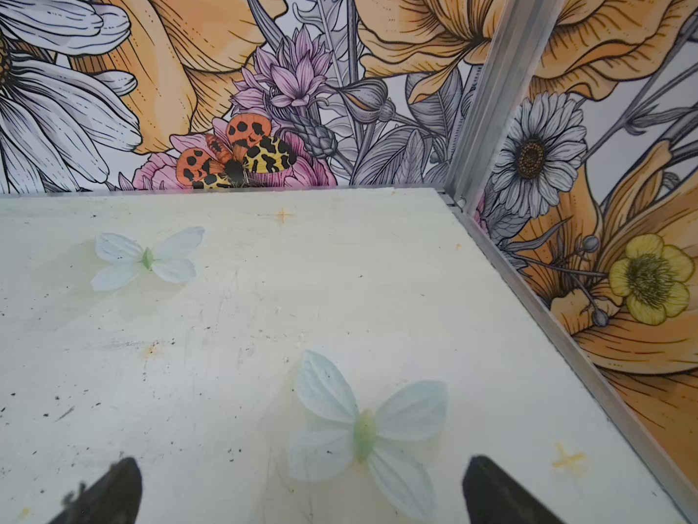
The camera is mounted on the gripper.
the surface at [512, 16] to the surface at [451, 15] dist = 2.6 inches
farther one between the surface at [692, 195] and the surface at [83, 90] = The surface at [83, 90]
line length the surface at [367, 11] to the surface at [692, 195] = 12.2 inches
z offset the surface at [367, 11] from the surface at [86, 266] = 3.2 inches
